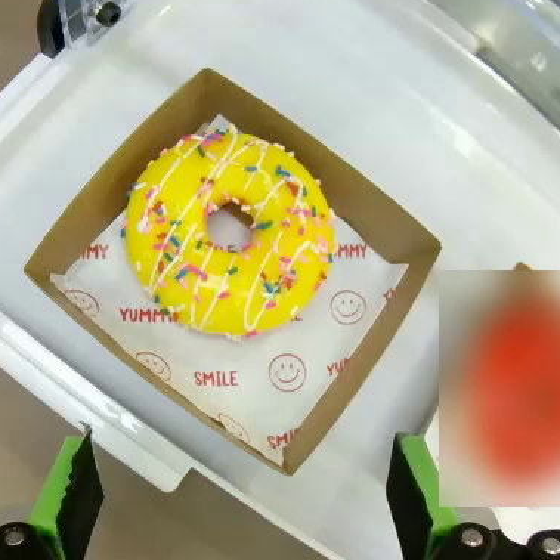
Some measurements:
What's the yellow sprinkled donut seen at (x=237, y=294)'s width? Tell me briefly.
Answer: I'd put it at 0.089 meters.
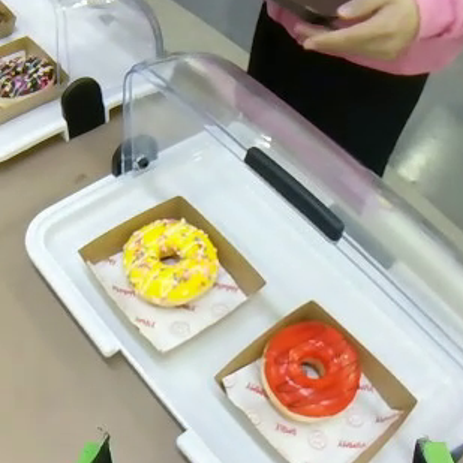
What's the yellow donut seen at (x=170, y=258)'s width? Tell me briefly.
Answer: I'd put it at 0.090 meters.
